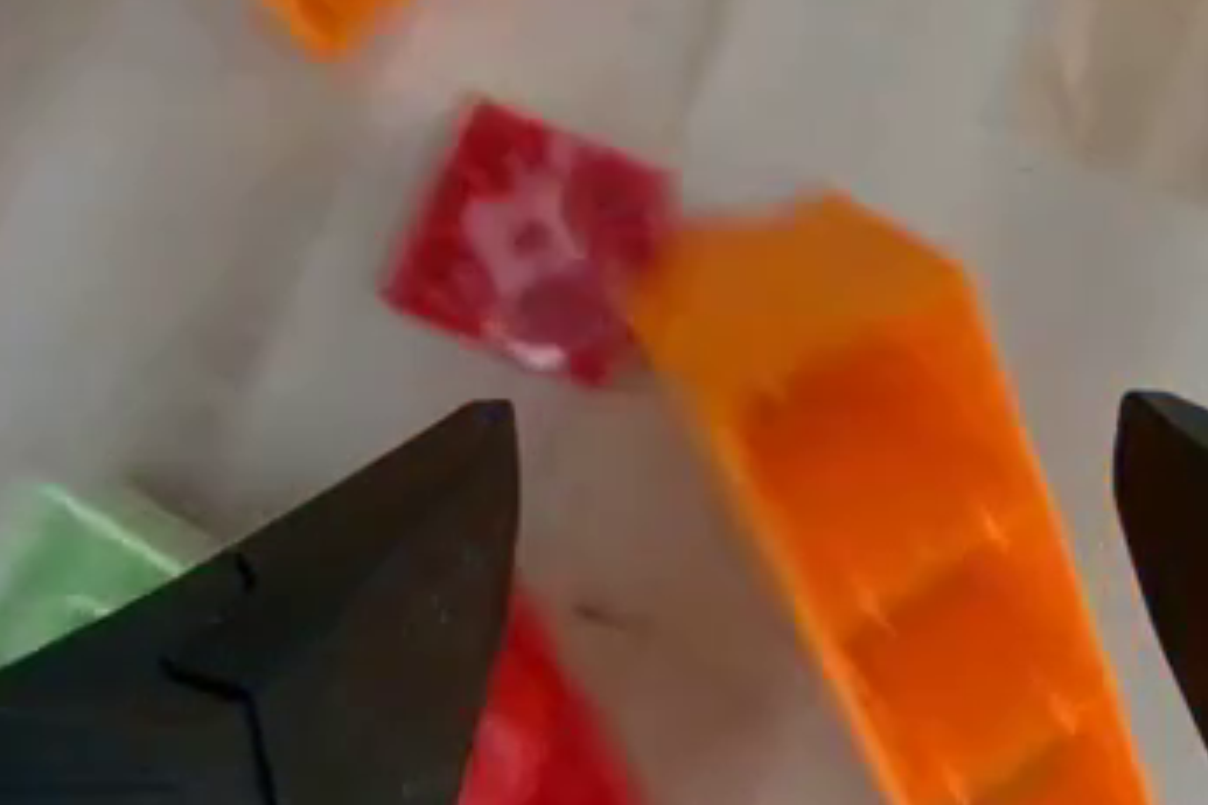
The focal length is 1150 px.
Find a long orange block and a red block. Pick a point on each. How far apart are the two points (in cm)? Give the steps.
Long orange block: at (898, 537), depth ≈ 12.6 cm
Red block: at (537, 236), depth ≈ 15.4 cm
Gap in the image plane ≈ 5.6 cm
Depth gap = 15.4 − 12.6 = 2.8 cm
Distance = √(gap in the image plane² + depth gap²) = √(5.6² + 2.8²) = 6.3 cm
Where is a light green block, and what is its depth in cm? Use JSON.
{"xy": [61, 589], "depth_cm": 13.9}
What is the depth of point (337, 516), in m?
0.080
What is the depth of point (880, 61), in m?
0.183
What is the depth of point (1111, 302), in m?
0.181
